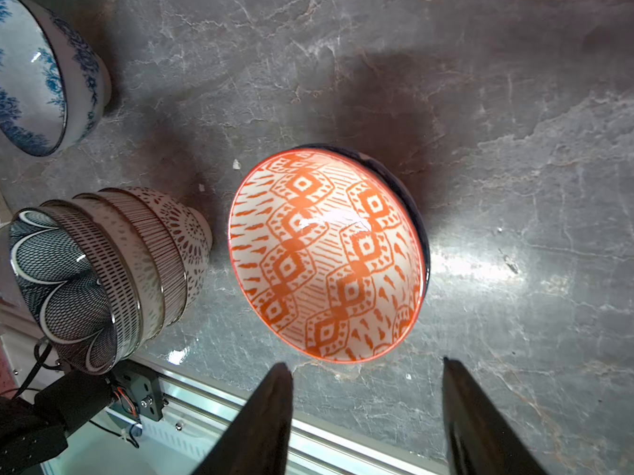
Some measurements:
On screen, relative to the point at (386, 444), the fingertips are higher.
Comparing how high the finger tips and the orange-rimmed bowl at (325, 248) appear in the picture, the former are lower.
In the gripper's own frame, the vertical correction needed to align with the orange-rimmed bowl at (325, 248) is 4.1cm down.
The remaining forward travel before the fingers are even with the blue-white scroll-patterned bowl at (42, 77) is 24.6cm.
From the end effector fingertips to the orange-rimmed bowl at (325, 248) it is 13.4cm.
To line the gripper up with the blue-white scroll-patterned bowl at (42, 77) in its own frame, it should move 30.0cm left and 5.1cm up.
